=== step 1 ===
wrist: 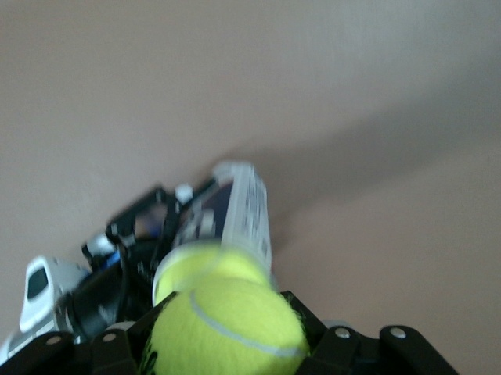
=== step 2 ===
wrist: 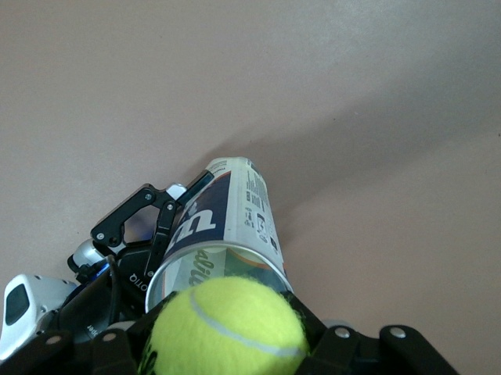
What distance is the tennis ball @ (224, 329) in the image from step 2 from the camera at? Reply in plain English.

The camera is 9.5 cm from the tennis ball @ (224, 329) in the image from step 2.

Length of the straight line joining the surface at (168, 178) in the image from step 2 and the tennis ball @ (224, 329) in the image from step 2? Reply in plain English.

I get 27.4 cm.

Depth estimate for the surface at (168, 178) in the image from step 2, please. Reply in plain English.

About 34.8 cm from the camera.

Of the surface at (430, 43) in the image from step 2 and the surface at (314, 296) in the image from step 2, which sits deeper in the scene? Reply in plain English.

The surface at (314, 296) in the image from step 2 is further away.

